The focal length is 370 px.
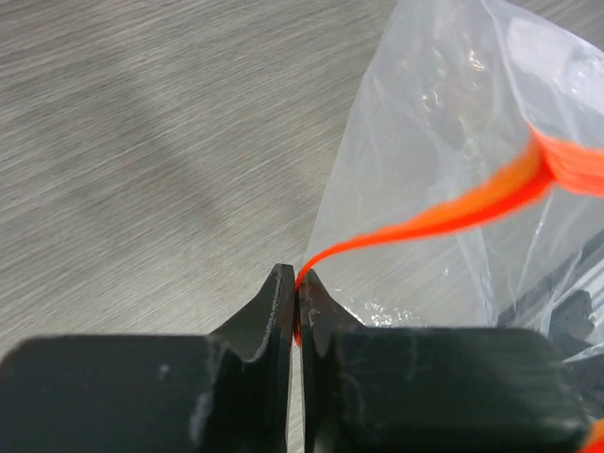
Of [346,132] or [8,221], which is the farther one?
[346,132]

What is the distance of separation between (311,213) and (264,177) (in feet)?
0.17

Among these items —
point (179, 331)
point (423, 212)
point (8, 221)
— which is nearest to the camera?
point (8, 221)

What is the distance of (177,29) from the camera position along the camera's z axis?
25.2 cm

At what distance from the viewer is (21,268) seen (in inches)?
9.26

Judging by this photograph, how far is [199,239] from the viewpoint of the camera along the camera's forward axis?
0.28m

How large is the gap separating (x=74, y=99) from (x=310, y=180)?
17.4cm

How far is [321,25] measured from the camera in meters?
0.29

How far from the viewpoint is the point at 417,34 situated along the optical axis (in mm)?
331

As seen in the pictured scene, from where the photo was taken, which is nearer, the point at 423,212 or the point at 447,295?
the point at 423,212

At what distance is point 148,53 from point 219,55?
48 millimetres

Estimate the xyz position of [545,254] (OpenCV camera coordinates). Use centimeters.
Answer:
(28.7, 3.1, 43.5)

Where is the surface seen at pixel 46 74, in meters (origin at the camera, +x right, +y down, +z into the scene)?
(-0.158, -0.095, 0.226)

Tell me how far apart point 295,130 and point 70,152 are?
15.9cm

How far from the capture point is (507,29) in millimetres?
372

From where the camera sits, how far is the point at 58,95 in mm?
230

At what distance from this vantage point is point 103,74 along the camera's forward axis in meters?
0.24
